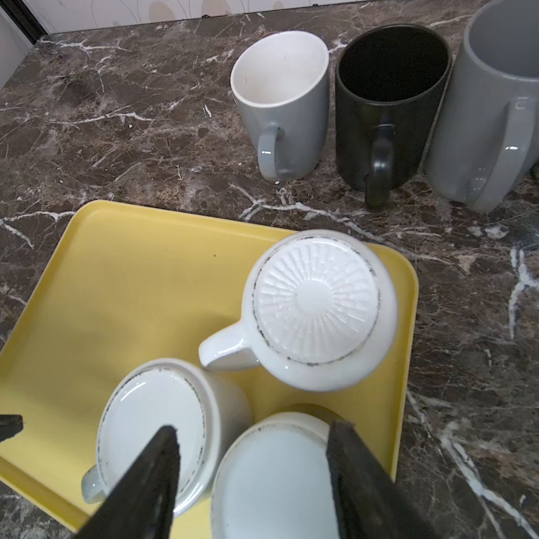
<question>Along the approach axis, how far is the black handle @ <381, 162> ahead of the jaws?
(A) 773 mm (B) 163 mm (C) 355 mm</question>
<answer>B</answer>
<question>From the wrist cam's point of view, where is the black handle @ <381, 162> relative to the gripper's aim, horizontally and vertically?
(A) 94 mm to the left; 53 mm down (B) 94 mm to the left; 53 mm up (C) 94 mm to the right; 53 mm up (D) 94 mm to the right; 53 mm down</question>
<answer>C</answer>
